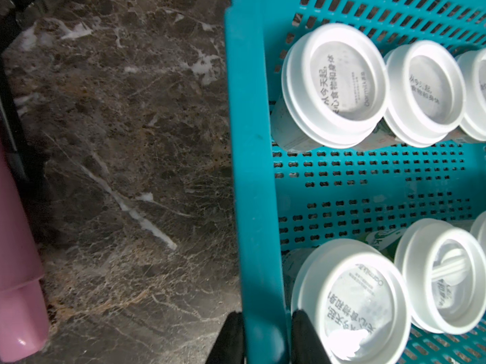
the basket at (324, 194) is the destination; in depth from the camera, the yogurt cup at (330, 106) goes farther
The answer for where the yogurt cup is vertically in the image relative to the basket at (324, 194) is up.
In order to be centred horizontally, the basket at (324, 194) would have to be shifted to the left.
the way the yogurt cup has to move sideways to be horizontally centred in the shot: left.
